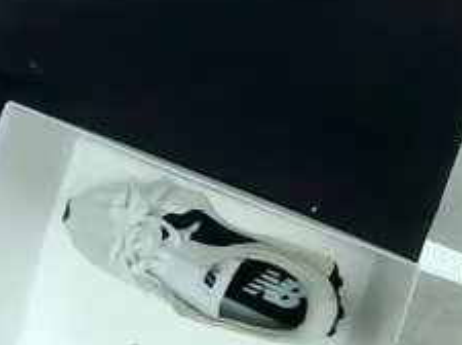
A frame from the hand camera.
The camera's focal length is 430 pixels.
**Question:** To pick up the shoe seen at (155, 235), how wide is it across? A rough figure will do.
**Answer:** Roughly 9 centimeters.

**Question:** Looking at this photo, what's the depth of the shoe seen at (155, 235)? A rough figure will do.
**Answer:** It's about 37 centimeters away.

